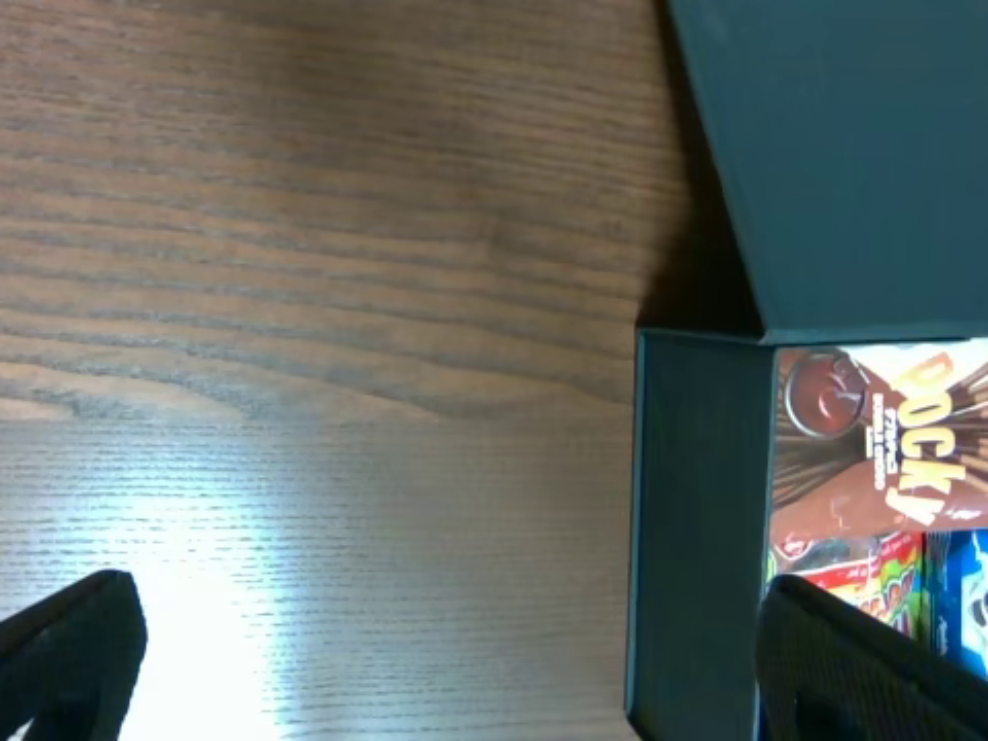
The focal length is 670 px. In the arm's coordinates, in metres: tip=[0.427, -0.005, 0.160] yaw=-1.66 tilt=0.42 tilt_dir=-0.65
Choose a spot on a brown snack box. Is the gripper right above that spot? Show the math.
Brown snack box: at (921, 445)
Spot straight below the gripper: (340, 414)
Error right in the picture: about 0.209 m
Error up in the picture: about -0.007 m
Picture right, in the arm's axes = (cos(yaw), sin(yaw)) = (cos(-1.66), sin(-1.66)) = (-0.089, -0.996)
Picture up, in the arm's axes = (-sin(yaw), cos(yaw)) = (0.996, -0.089)
Move = error right * picture right + error up * picture up = 0.209 * (-0.089, -0.996) + (-0.007) * (0.996, -0.089) = (-0.026, -0.208) m
New position = tip + move = (0.427, -0.005) + (-0.026, -0.208) = (0.401, -0.213) m
Distance to move = sqrt((-0.026)^2 + (-0.208)^2) = 0.210 m
Lined up (within 0.02 m)? 0.210 >= 0.02, so no
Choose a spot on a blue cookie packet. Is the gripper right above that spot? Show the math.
Blue cookie packet: at (984, 562)
Spot straight below the gripper: (340, 414)
Error right in the picture: about 0.269 m
Error up in the picture: about -0.064 m
Picture right, in the arm's axes = (cos(yaw), sin(yaw)) = (cos(-1.66), sin(-1.66)) = (-0.089, -0.996)
Picture up, in the arm's axes = (-sin(yaw), cos(yaw)) = (0.996, -0.089)
Move = error right * picture right + error up * picture up = 0.269 * (-0.089, -0.996) + (-0.064) * (0.996, -0.089) = (-0.088, -0.262) m
New position = tip + move = (0.427, -0.005) + (-0.088, -0.262) = (0.339, -0.267) m
Distance to move = sqrt((-0.088)^2 + (-0.262)^2) = 0.276 m
Lined up (within 0.02 m)? 0.276 >= 0.02, so no
